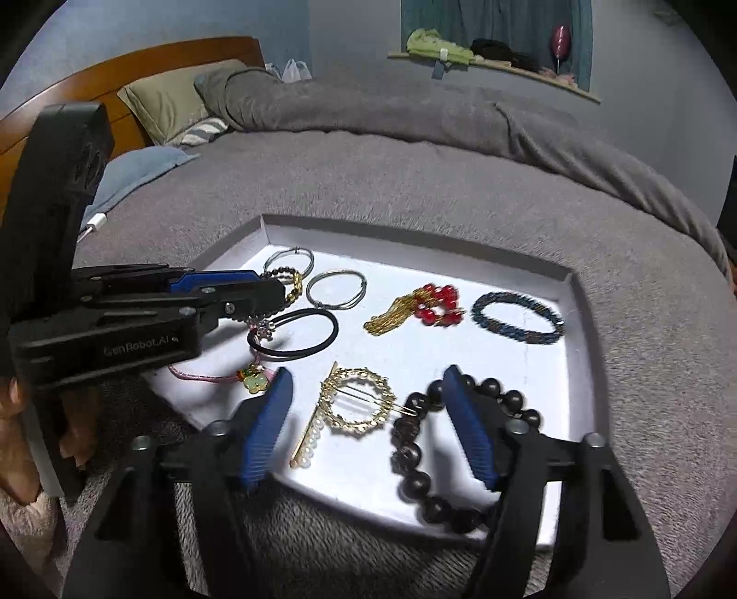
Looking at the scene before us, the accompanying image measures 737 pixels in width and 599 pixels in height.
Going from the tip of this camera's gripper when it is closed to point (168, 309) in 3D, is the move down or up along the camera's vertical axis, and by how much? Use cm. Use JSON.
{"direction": "up", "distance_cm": 3.4}

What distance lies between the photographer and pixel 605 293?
20.5 centimetres

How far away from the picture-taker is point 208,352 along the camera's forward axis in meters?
0.178

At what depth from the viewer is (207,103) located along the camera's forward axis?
2.572ft

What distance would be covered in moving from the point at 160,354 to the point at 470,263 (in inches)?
8.27

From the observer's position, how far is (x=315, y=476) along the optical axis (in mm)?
119

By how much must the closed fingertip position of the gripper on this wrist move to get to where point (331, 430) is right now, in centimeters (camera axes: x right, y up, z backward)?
(-1.9, -3.1, -0.9)

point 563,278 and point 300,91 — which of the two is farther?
point 300,91

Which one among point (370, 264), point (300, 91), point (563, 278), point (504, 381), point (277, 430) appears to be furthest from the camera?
point (300, 91)

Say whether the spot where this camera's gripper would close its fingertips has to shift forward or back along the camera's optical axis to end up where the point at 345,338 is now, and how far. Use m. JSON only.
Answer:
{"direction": "forward", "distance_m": 0.057}

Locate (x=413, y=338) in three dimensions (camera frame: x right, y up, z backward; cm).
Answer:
(3.1, -2.4, -18.3)

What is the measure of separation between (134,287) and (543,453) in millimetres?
198

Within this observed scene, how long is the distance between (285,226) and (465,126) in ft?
1.706

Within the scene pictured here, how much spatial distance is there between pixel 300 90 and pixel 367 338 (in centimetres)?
107.9

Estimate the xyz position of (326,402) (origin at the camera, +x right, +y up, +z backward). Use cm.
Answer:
(-2.0, -5.3, -14.1)

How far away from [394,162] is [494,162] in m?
0.211

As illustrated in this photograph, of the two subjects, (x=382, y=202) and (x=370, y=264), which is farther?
(x=382, y=202)

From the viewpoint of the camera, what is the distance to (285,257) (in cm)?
25.8

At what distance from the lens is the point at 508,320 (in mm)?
186

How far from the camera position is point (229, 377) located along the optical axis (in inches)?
6.35

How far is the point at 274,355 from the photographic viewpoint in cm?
17.3

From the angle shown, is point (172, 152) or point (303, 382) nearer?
point (303, 382)

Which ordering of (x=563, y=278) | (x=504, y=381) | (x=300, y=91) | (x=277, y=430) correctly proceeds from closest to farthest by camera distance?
(x=277, y=430) < (x=504, y=381) < (x=563, y=278) < (x=300, y=91)

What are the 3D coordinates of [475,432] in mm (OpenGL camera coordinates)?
(34, -41, -77)

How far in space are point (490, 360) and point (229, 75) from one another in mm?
1254

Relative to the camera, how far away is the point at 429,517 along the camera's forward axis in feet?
0.306

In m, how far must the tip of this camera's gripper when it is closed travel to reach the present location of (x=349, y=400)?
0.031
